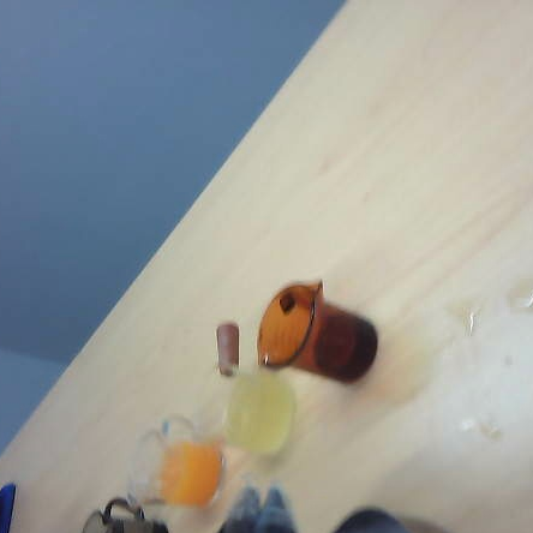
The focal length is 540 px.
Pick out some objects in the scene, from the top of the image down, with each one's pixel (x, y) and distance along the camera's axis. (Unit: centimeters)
- brown cylindrical object: [299, 328]; 35.7 cm
- brown cylindrical object: [227, 334]; 44.8 cm
- glass with orange juice: [172, 463]; 44.7 cm

